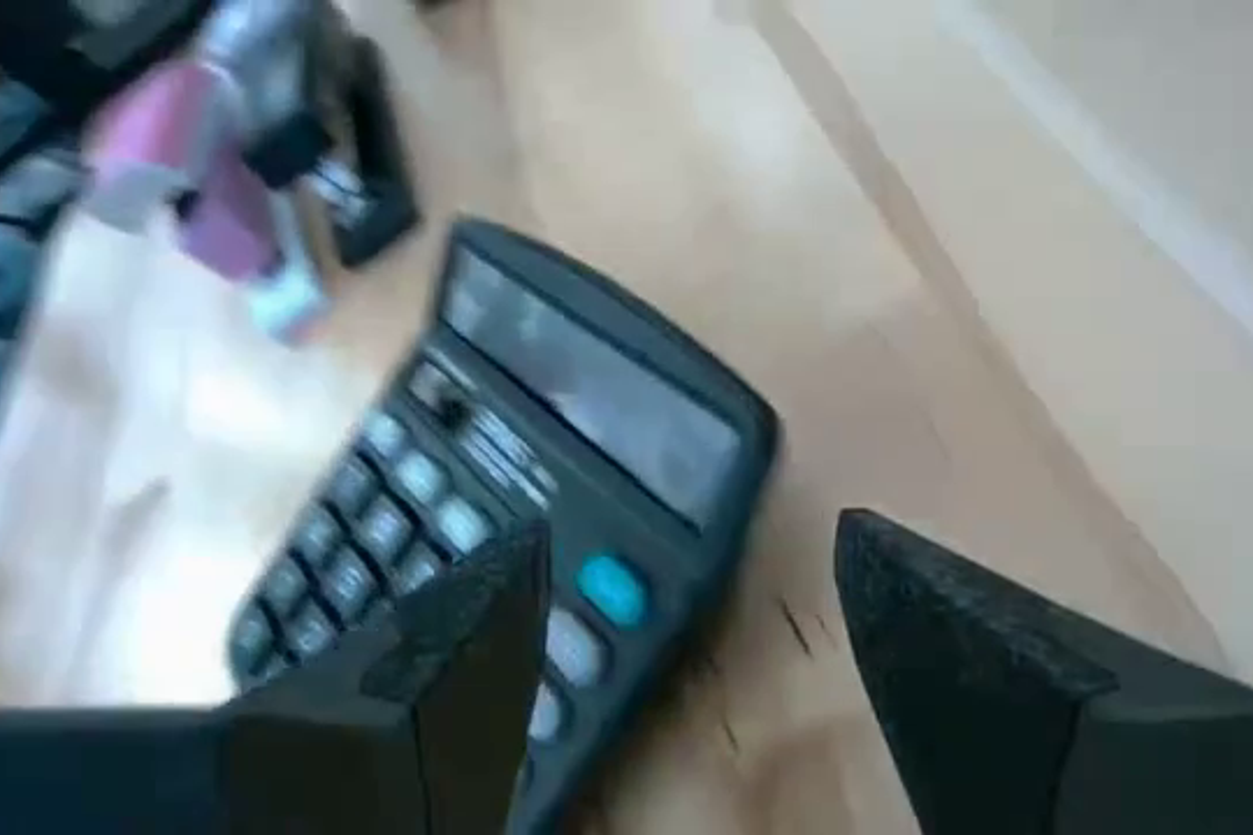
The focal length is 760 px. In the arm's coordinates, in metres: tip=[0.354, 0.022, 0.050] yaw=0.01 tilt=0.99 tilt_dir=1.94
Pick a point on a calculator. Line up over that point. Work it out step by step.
Calculator: pixel (558, 416)
Where the gripper would land: (823, 639)
Gap right in the picture: about -0.039 m
Gap up in the picture: about 0.041 m
Picture right, in the arm's axes = (cos(yaw), sin(yaw)) = (cos(0.01), sin(0.01)) = (1.000, 0.010)
Picture up, in the arm's axes = (-sin(yaw), cos(yaw)) = (-0.010, 1.000)
Move = gap right * picture right + gap up * picture up = -0.039 * (1.000, 0.010) + 0.041 * (-0.010, 1.000) = (-0.039, 0.041) m
Goal = tip + move = (0.354, 0.022) + (-0.039, 0.041) = (0.315, 0.063) m
Distance to move = sqrt((-0.039)^2 + 0.041^2) = 0.057 m
Lined up to begin with (within 0.02 m)? 0.057 >= 0.02, so no
